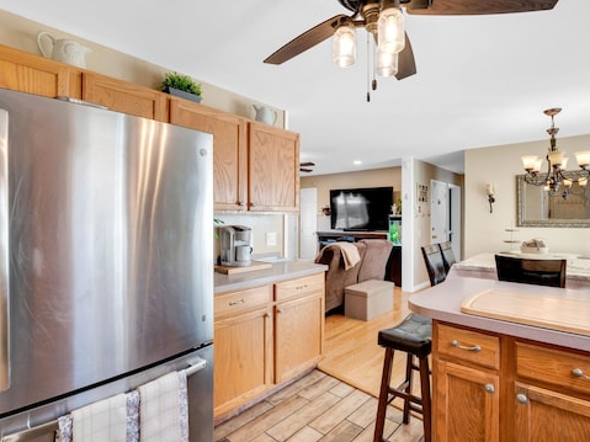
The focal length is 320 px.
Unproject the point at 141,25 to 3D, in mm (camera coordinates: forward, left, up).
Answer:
(1974, 858, 1117)

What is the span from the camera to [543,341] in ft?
3.19

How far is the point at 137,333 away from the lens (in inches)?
54.5

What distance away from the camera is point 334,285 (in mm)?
3976

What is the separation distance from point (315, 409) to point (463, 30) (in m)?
2.57

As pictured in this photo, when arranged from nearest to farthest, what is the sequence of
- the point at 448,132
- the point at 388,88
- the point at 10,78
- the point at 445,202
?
the point at 10,78 → the point at 388,88 → the point at 448,132 → the point at 445,202

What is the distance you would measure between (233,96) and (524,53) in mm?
2240

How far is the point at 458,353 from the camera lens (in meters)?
1.18

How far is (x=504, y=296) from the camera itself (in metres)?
1.34

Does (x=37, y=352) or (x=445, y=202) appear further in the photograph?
(x=445, y=202)

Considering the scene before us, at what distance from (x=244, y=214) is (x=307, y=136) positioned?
1970 millimetres

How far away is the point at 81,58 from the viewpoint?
1920mm

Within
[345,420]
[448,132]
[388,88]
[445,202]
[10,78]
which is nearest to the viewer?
[10,78]

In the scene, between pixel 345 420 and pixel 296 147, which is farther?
pixel 296 147

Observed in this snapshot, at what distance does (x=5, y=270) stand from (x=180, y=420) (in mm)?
895

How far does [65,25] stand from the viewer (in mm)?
2025

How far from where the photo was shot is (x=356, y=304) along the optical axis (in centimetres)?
397

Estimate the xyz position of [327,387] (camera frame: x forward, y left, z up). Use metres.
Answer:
(2.41, -0.26, -1.27)

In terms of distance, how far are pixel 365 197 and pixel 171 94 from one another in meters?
5.38

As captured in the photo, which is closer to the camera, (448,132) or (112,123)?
(112,123)

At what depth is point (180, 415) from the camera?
4.81ft

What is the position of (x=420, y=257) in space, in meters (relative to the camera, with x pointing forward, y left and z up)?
(5.53, -2.29, -0.67)

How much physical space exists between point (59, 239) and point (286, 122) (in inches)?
97.2
